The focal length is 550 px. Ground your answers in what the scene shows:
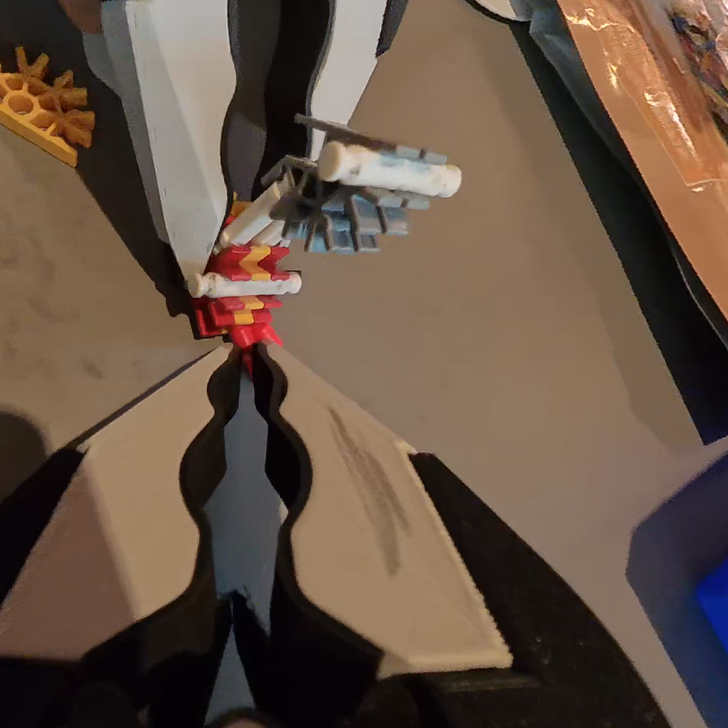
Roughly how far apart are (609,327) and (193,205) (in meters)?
0.167

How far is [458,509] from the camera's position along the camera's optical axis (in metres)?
0.088

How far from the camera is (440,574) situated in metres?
0.076

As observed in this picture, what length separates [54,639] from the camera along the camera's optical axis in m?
0.057

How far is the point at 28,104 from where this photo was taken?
5.55 inches

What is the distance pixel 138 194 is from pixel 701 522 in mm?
221

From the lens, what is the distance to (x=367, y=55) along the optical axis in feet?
0.478

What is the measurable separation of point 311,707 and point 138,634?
0.308 ft

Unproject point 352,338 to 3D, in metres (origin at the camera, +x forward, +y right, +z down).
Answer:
(0.175, -0.006, -0.008)

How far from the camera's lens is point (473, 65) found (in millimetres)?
240

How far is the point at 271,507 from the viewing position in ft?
0.479

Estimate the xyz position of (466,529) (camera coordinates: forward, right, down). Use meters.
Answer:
(0.084, 0.014, 0.024)

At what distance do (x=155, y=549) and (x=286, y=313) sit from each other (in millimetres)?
105

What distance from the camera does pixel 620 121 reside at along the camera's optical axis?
237 mm
